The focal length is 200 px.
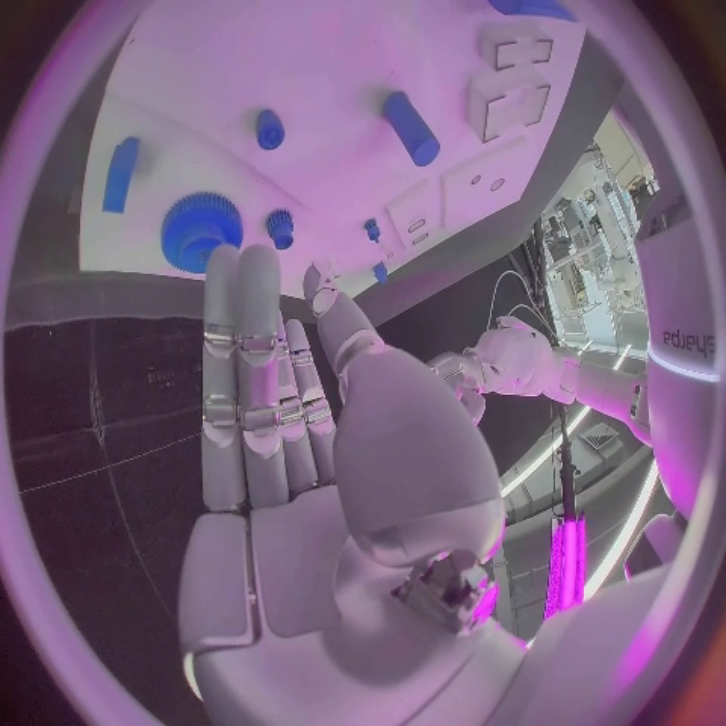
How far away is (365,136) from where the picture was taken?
97 mm

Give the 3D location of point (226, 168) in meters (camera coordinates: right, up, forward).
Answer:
(-0.079, 0.094, 0.086)

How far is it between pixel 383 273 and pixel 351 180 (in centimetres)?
17.8

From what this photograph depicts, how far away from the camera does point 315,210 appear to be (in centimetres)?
15.3

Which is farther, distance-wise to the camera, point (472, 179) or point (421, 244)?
point (421, 244)

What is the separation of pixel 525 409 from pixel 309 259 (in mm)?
1379

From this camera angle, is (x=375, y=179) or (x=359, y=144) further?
(x=375, y=179)

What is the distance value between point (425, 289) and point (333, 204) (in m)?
0.496

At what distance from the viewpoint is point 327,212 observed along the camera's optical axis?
16.3cm

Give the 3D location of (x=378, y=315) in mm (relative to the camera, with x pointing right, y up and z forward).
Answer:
(69, 119, 631)

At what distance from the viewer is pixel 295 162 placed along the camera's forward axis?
0.323 feet

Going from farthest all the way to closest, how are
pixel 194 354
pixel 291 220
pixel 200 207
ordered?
pixel 194 354 → pixel 291 220 → pixel 200 207

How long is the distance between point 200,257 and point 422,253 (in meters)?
0.335

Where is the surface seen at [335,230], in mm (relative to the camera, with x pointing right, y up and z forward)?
(-23, 110, 196)

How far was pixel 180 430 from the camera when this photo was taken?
54.1cm

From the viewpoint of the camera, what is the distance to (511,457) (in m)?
1.045

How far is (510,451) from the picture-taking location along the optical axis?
3.408 ft

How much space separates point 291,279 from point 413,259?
226 mm

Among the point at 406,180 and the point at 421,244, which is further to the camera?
the point at 421,244

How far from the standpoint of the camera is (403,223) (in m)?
0.216

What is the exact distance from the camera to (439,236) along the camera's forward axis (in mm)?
293

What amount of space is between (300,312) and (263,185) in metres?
0.247

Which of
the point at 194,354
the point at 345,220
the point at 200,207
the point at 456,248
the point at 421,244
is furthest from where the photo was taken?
the point at 194,354
